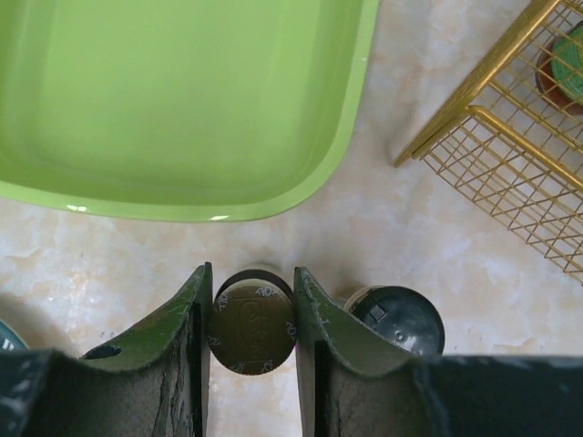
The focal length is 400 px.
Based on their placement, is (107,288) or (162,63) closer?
(107,288)

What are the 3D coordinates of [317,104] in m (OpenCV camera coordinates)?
(0.018, -0.079, 0.274)

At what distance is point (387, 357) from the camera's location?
6.6 centimetres

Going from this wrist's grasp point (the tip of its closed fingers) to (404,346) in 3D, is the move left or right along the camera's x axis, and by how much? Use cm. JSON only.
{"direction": "right", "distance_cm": 6.0}

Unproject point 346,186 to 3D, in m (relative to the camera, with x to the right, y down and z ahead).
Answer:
(0.039, -0.023, 0.285)

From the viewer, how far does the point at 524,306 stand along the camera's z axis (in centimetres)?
27.6

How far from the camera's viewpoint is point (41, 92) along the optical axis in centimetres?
28.8

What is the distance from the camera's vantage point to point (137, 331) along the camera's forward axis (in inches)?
3.15

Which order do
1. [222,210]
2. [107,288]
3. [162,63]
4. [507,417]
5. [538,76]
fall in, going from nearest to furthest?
[507,417] → [222,210] → [538,76] → [107,288] → [162,63]

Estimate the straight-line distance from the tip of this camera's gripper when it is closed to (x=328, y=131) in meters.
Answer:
0.11

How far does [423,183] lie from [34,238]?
0.28 metres

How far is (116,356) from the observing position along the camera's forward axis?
2.50 inches

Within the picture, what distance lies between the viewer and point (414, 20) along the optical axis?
304mm

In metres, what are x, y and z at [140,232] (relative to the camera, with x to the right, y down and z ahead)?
(-0.109, 0.010, 0.277)

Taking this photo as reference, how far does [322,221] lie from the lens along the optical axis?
28.1 centimetres

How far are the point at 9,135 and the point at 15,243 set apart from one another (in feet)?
0.26

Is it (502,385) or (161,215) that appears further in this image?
(161,215)

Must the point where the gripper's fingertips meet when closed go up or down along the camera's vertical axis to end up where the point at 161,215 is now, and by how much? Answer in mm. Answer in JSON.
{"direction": "up", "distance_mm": 23}

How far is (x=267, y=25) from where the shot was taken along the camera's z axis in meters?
0.30

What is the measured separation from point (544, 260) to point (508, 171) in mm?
66

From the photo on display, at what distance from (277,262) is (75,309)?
148mm

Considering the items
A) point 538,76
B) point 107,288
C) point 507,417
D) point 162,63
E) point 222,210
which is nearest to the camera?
point 507,417

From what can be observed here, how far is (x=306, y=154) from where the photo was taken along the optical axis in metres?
0.27

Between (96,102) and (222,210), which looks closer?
(222,210)

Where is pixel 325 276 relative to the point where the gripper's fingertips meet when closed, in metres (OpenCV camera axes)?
(0.037, 0.019, 0.128)

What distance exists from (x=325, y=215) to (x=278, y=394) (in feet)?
0.78

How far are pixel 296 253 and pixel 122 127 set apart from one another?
15.9cm
